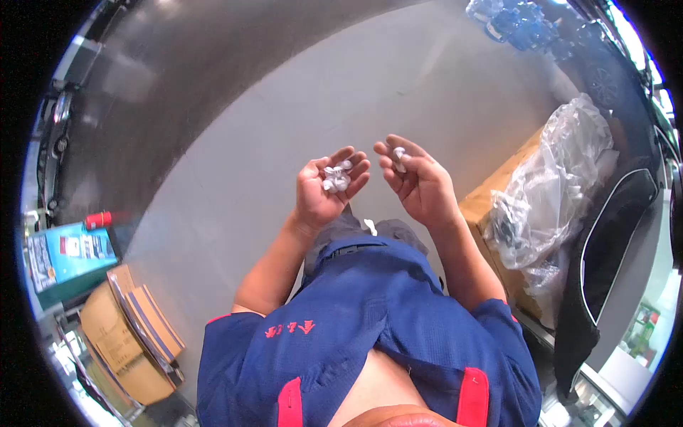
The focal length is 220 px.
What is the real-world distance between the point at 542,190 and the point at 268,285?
137.2 cm

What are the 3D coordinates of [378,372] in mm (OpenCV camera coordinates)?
(23, 146, 171)

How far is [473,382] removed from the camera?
12.4cm

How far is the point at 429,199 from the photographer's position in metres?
0.312

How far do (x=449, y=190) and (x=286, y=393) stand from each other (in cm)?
32.4

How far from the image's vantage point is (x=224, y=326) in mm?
266

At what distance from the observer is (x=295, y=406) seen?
0.123 metres

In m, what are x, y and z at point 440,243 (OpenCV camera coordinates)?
(0.141, 0.039, 0.339)

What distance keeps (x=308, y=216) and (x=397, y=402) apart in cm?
30.8

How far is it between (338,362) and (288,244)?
0.238 m

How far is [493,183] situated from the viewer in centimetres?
117.6

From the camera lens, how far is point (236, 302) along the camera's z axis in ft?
1.147

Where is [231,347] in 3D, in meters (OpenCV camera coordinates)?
(-0.161, 0.166, 0.214)

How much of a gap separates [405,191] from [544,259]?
1.303 m

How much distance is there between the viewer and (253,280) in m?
0.353

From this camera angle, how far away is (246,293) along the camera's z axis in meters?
0.349

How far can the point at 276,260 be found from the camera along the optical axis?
36.2 cm
